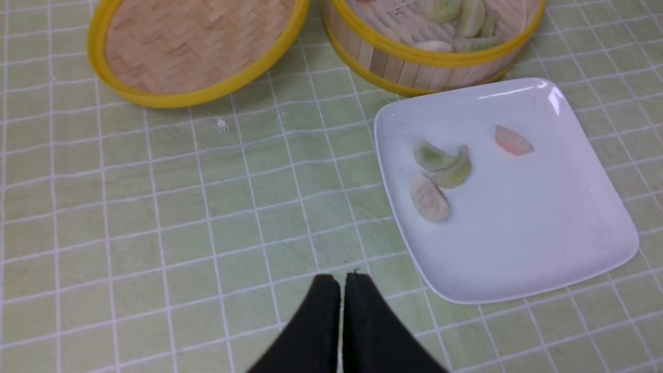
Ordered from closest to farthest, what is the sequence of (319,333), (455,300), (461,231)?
(319,333) < (455,300) < (461,231)

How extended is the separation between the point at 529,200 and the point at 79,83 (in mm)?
515

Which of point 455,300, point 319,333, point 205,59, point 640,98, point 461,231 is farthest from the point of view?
point 640,98

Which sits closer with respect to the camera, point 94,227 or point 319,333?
point 319,333

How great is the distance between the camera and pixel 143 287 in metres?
0.441

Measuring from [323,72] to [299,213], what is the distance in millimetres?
184

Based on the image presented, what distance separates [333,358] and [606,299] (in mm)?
481

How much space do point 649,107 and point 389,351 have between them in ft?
2.090

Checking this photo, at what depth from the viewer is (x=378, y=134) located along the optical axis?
0.502 metres

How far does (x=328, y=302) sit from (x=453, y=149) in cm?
45.3

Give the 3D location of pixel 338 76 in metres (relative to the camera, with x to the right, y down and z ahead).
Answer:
(0.006, -0.139, 0.561)

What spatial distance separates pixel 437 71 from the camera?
0.514 metres

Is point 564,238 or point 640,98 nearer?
point 564,238

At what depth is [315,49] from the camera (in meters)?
0.575

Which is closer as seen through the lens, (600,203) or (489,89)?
(600,203)

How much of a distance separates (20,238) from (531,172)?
528mm

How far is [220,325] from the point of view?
1.416 feet

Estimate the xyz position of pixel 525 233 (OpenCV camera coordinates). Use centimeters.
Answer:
(20.0, 4.3, 49.0)

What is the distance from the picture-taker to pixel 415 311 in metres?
0.450

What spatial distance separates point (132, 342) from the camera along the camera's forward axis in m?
0.420

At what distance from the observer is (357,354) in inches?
3.57

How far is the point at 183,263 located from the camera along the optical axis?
1.487ft

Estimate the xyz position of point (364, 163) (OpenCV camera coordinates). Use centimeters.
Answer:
(3.4, -3.2, 51.4)
